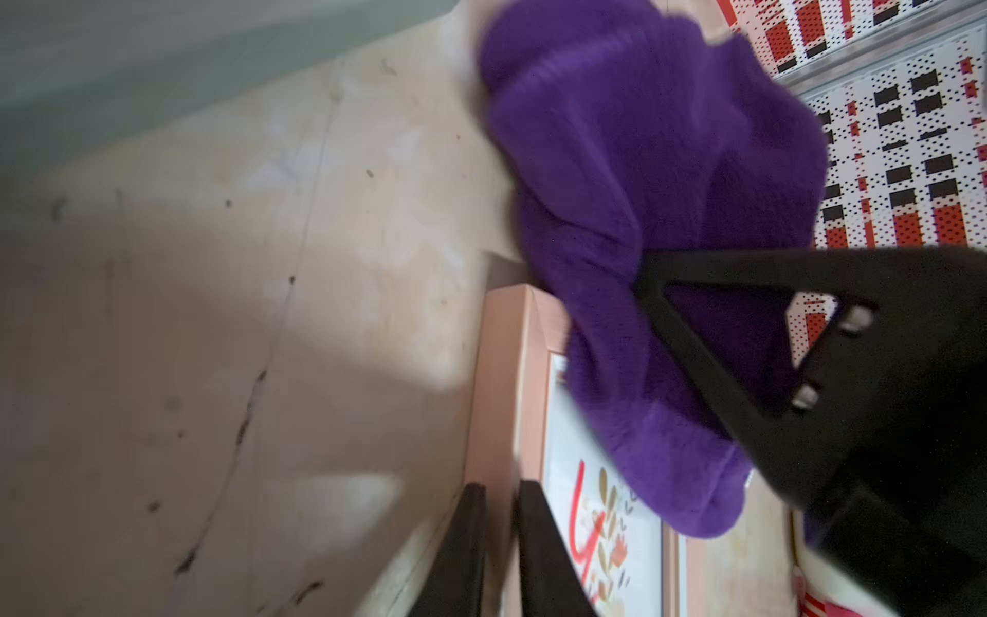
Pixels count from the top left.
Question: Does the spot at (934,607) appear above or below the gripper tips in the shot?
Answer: below

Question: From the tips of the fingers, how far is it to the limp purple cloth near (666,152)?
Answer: 0.115 m

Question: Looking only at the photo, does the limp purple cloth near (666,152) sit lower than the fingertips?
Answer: no

